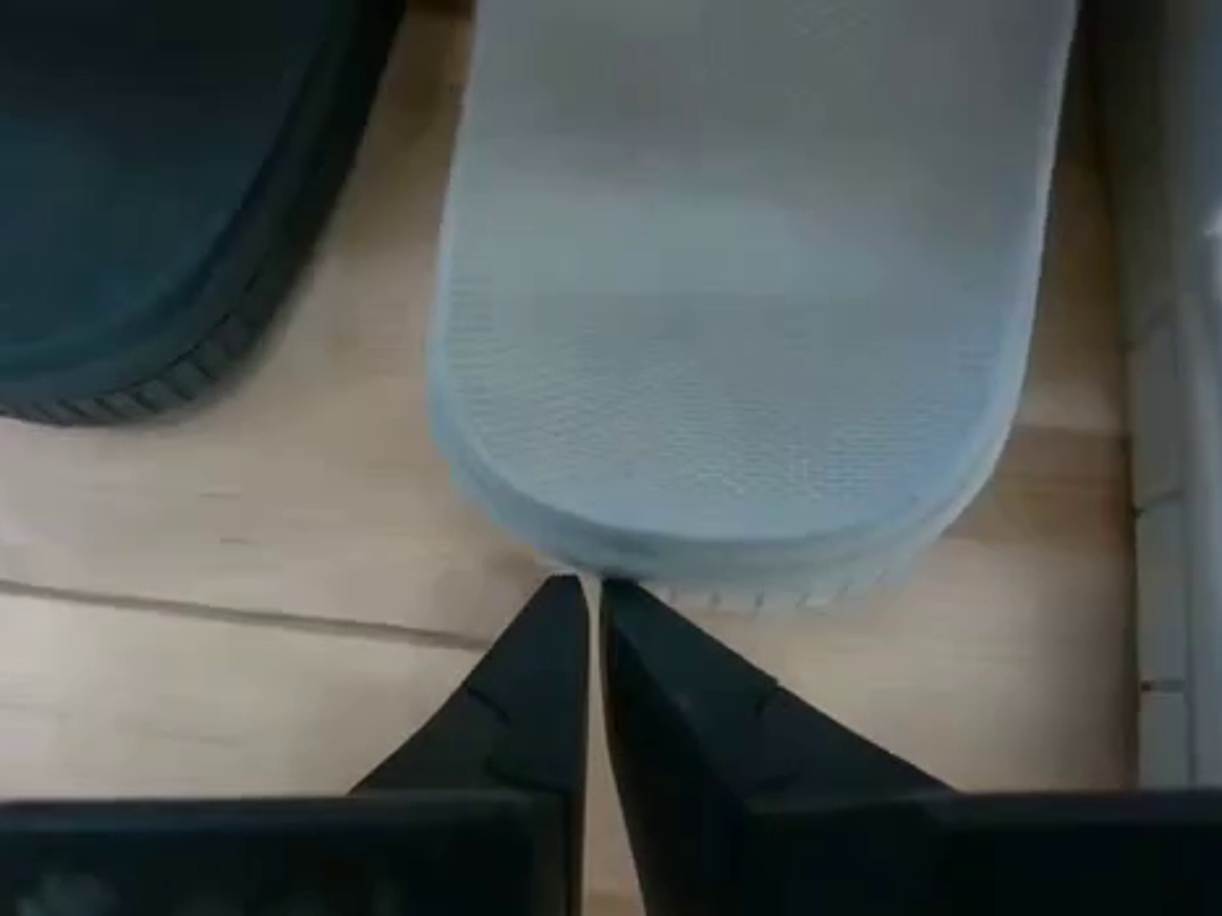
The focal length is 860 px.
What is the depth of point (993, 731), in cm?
12.6
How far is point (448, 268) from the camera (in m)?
0.126
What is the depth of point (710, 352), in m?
0.121
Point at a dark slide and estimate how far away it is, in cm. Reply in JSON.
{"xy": [77, 158], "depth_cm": 13.1}
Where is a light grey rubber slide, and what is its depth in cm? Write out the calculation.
Position in the image: (752, 168)
Edge pixels: (444, 240), (1030, 322)
Apparent size = sqrt((1030 - 444)^2 + (322 - 240)^2) = 592 px
Physical size ≈ 8.4 cm
Depth = focal length * physical size / apparent size = 860 * 8.4 / 592 = 12.2 cm
